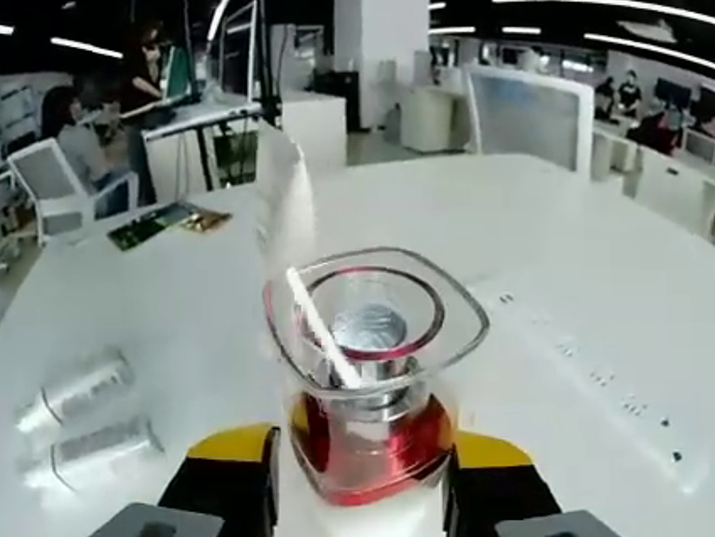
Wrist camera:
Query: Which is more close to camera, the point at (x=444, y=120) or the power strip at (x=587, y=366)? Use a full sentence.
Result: The nearer to the camera, of the point at (x=444, y=120) and the power strip at (x=587, y=366), is the power strip at (x=587, y=366).
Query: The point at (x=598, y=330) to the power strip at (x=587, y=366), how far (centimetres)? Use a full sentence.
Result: Between the point at (x=598, y=330) and the power strip at (x=587, y=366), the distance is 5.7 centimeters.
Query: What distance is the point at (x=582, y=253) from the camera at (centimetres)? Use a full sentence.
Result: The camera sees the point at (x=582, y=253) at a depth of 41.4 centimeters.
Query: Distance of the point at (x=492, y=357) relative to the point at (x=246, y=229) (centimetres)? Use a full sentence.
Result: The distance separating the point at (x=246, y=229) and the point at (x=492, y=357) is roughly 34.8 centimeters.
